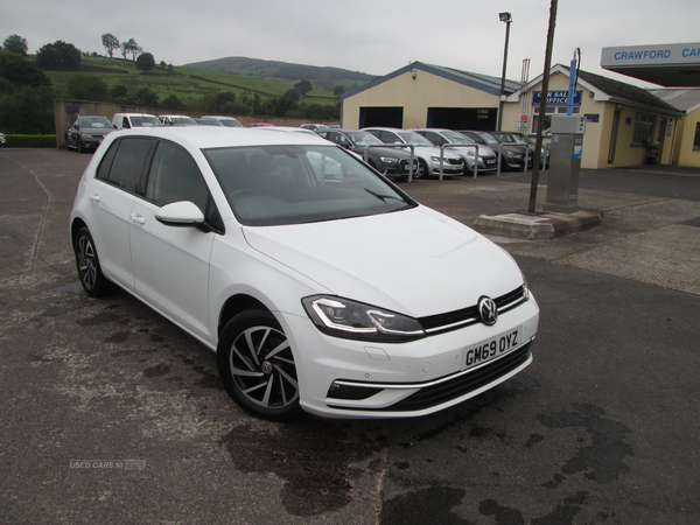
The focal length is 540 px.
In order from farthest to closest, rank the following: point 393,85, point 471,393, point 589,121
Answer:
point 393,85, point 589,121, point 471,393

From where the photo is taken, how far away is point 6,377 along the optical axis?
11.4 feet

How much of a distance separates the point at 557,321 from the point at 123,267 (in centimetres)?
365

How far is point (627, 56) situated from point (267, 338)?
22.0 meters

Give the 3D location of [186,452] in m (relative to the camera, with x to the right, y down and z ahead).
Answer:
(-0.83, 0.96, 2.72)

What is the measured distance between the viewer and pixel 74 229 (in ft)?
17.0

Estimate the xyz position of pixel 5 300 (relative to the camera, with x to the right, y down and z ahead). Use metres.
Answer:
(-3.19, 0.35, 4.95)

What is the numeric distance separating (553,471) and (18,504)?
2.45 m

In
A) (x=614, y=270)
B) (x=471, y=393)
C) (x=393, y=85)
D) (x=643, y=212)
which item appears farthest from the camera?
(x=393, y=85)

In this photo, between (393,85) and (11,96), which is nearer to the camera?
(393,85)

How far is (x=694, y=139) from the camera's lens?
95.5ft

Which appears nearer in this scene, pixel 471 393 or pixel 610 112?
pixel 471 393

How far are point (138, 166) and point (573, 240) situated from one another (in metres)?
6.20

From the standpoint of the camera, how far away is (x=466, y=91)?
29.0 metres

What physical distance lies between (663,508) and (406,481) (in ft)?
3.71

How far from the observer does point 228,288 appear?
3021mm

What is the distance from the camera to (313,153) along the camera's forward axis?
13.5 ft

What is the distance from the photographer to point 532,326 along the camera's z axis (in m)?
3.08

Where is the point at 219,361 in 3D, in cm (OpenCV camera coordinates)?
(-75, 57, 310)

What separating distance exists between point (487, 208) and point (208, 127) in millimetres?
8031

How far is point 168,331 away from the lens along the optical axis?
4.30 m

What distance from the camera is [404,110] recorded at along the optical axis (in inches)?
1280

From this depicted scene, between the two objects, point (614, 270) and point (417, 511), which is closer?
point (417, 511)
